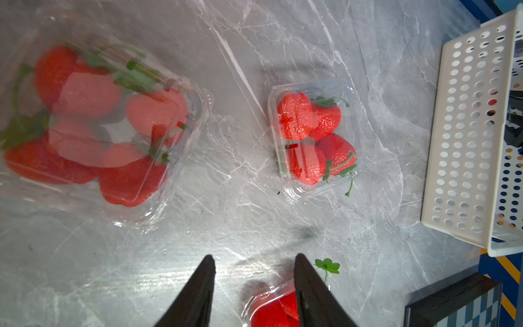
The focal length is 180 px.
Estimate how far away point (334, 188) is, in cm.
24.1
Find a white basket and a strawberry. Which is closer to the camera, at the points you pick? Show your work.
White basket: at (469, 156), depth ≈ 27.4 cm
Strawberry: at (306, 156), depth ≈ 17.3 cm
Depths: 17.3 < 27.4
Closer to the camera: strawberry
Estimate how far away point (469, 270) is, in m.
0.430
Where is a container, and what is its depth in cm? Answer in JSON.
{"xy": [102, 117], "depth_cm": 10.9}
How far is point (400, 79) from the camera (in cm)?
28.8
